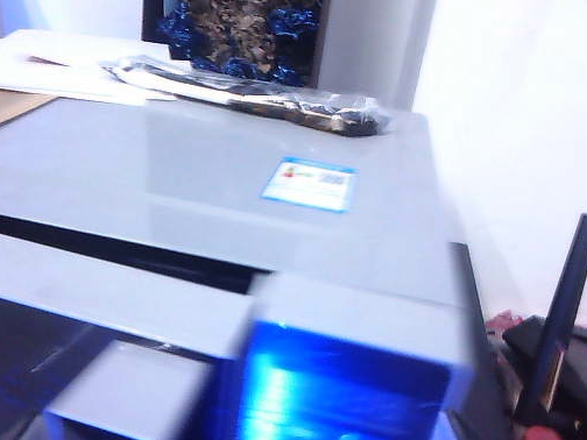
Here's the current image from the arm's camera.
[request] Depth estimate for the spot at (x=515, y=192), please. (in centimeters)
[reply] 62.5
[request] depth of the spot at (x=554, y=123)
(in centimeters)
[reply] 58.2
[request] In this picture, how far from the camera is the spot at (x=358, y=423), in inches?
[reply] 8.6
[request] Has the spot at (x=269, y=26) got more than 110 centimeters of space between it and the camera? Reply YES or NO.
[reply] NO.
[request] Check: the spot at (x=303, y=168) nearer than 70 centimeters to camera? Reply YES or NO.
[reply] YES.
